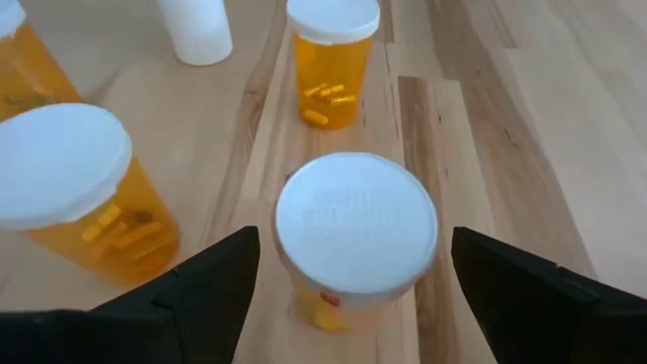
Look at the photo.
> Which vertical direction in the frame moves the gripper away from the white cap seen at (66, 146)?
down
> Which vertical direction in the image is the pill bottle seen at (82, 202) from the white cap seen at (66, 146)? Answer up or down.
down
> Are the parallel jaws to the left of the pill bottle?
no
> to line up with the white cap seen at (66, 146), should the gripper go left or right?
left
